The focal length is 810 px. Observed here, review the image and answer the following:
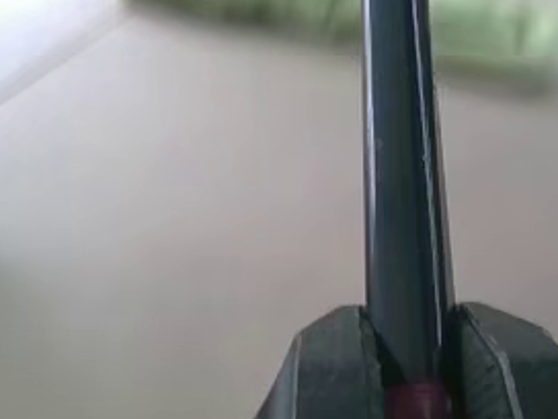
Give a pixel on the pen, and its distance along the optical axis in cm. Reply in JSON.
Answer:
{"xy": [399, 142], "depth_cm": 10.6}

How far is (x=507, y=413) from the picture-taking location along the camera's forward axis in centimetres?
6.9

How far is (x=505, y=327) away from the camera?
8.4cm

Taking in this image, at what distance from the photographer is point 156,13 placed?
40.9 cm

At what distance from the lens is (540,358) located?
0.247 ft

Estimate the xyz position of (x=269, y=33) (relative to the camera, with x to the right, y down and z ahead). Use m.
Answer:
(-0.004, -0.085, 0.406)

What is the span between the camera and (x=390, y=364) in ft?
0.291

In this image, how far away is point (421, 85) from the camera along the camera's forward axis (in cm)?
11.3

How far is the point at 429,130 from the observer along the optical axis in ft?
0.356

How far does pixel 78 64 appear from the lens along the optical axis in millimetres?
347

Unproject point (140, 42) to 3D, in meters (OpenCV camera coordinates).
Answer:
(-0.061, -0.074, 0.377)
